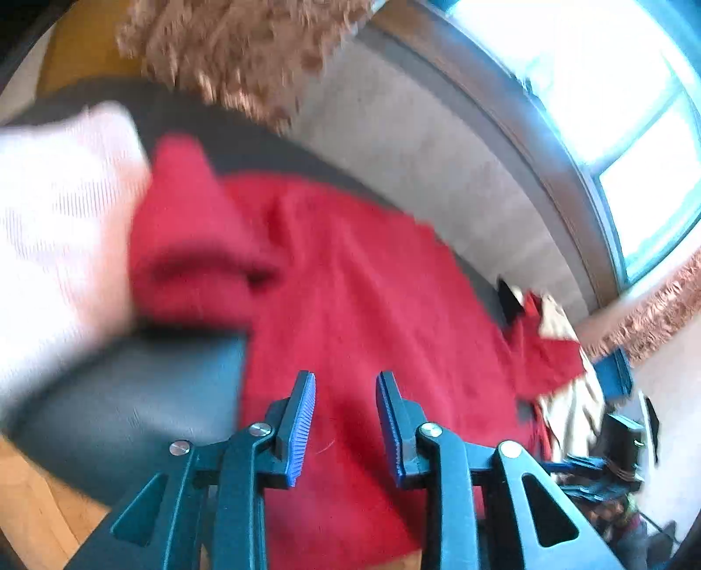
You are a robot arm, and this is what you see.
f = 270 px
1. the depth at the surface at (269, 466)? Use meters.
approx. 0.065m
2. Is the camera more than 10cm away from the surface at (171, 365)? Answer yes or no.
yes
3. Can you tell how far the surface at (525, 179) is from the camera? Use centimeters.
approx. 54.9cm
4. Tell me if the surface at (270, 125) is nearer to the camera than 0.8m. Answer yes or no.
yes
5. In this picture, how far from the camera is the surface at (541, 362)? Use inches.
approx. 20.0in
